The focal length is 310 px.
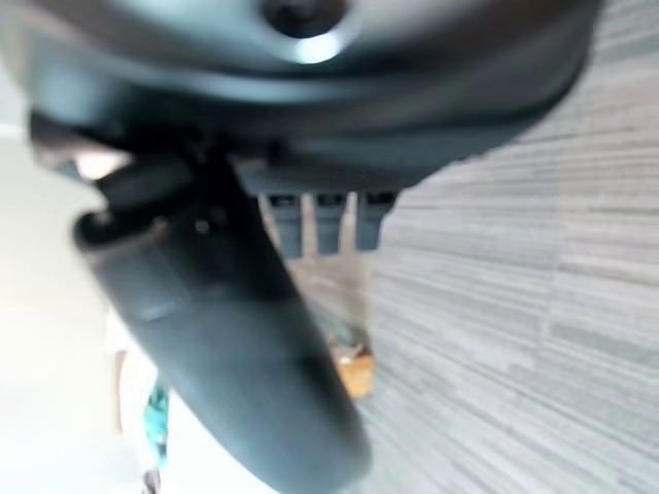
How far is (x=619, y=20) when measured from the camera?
0.47 metres

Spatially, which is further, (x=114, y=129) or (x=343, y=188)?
(x=343, y=188)

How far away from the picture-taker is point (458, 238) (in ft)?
2.40

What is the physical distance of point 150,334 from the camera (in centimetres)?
6.9

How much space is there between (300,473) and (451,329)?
751 millimetres

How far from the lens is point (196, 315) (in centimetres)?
6.8

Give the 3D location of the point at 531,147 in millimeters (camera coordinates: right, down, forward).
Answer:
(390, -211, 593)

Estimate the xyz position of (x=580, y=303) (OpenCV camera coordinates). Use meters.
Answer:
(0.443, 0.078, 0.544)

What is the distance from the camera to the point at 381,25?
0.04 metres

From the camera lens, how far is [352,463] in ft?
0.31

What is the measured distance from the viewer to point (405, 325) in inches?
34.51

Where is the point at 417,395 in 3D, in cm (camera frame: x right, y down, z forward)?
(24.8, 37.8, 85.7)

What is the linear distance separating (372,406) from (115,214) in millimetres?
1079

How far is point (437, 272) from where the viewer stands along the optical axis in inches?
30.97

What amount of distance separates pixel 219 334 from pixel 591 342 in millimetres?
679

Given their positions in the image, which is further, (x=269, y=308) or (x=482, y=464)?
(x=482, y=464)

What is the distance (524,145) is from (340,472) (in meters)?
0.70

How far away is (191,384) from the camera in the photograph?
75 millimetres

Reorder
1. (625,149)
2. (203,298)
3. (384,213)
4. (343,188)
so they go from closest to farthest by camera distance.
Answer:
(203,298) → (343,188) → (384,213) → (625,149)

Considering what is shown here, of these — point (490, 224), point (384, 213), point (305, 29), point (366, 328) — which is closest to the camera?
point (305, 29)

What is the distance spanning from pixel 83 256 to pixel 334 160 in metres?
0.06

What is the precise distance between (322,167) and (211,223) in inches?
1.20

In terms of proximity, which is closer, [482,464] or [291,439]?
[291,439]
